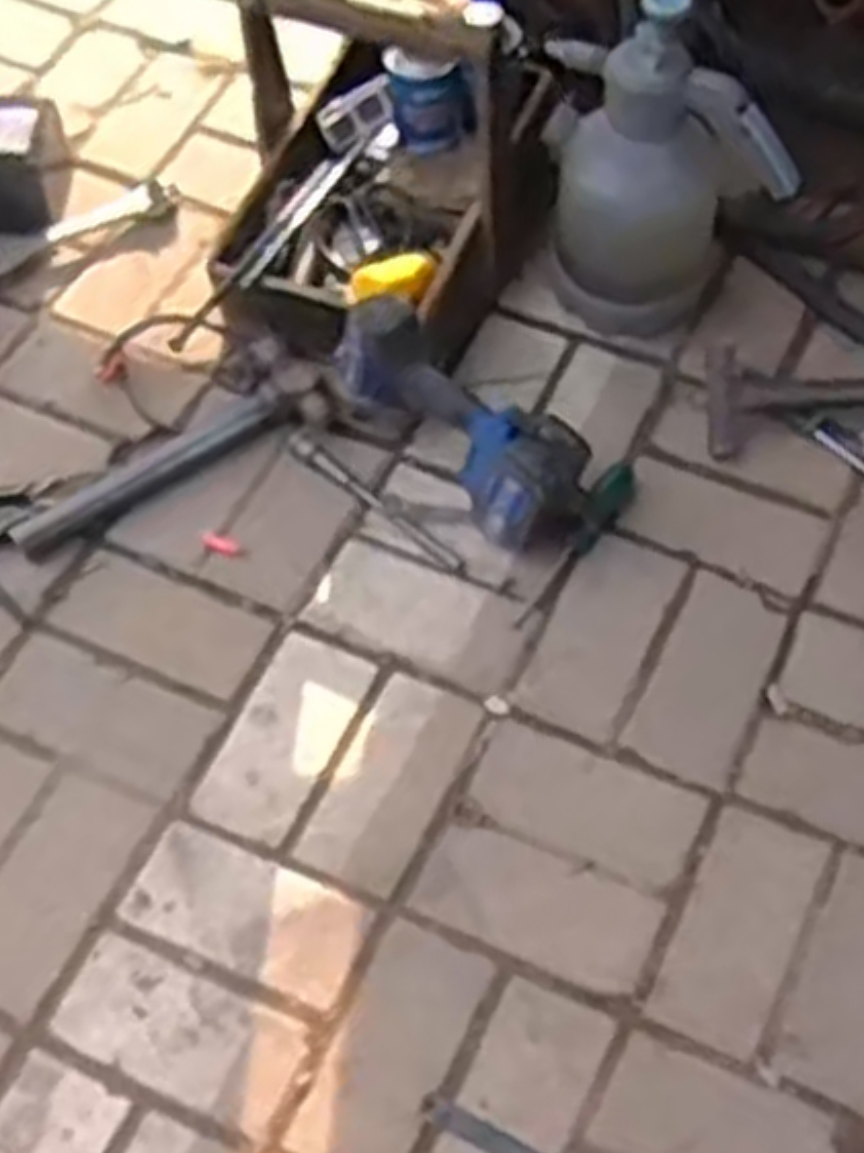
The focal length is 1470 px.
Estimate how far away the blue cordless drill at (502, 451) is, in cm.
128.5
